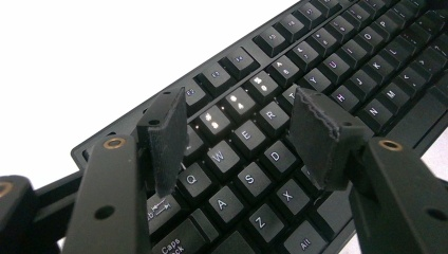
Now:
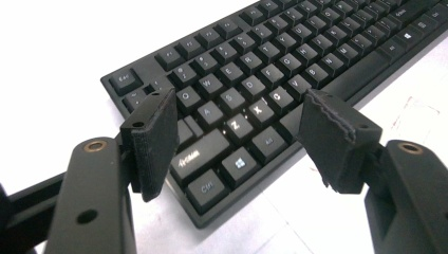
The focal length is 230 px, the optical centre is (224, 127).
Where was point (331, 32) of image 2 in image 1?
[373, 65]
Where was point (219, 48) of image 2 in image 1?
[231, 96]
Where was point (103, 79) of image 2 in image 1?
[74, 152]
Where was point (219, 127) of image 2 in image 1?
[238, 221]
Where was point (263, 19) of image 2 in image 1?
[285, 46]
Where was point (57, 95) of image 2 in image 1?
[14, 166]
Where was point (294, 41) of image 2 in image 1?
[328, 82]
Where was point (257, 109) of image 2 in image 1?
[287, 194]
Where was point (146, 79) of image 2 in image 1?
hidden
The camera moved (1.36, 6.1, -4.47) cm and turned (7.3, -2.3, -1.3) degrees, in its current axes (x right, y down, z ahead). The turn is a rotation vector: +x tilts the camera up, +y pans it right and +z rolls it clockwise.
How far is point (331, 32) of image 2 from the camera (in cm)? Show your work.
Match in image 1: (373, 65)
Lens distortion: small
Without the rotation = (373, 65) rotated by (-7.3, 2.3, 1.3) degrees = (384, 98)
Parallax in y = 98 - 32 = 66 px
Pixels from centre = 98 - 127 = -29 px
Depth = (focal length * move down - pixels from centre * move ahead) / parallax = (230 * 6.1 - (-29) * (-4.47)) / 66 = (1403 - 129.63) / 66 = 1273.37 / 66 = 19.3 cm
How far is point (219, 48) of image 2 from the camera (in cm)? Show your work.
Match in image 1: (231, 96)
Lens distortion: small
Without the rotation = (231, 96) rotated by (-7.3, 2.3, 1.3) degrees = (241, 126)
Parallax in y = 126 - 48 = 78 px
Pixels from centre = 126 - 127 = -1 px
Depth = (focal length * move down - pixels from centre * move ahead) / parallax = (230 * 6.1 - (-1) * (-4.47)) / 78 = (1403 - 4.47) / 78 = 1398.53 / 78 = 17.9 cm
